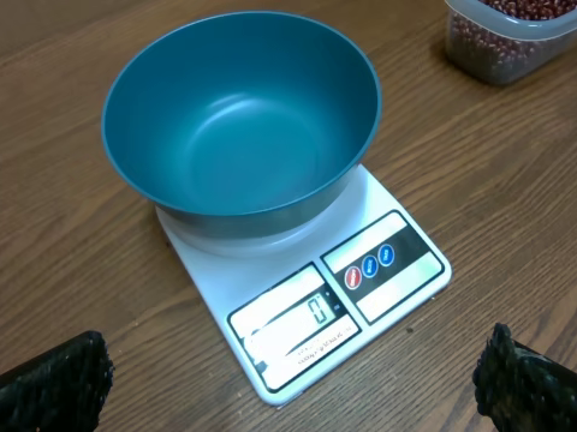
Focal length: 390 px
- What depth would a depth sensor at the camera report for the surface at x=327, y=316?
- About 24.9 centimetres.
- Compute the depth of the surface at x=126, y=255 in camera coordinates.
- About 30.2 centimetres.
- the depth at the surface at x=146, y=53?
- About 26.0 centimetres.
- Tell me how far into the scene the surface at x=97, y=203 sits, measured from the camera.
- About 33.0 centimetres.
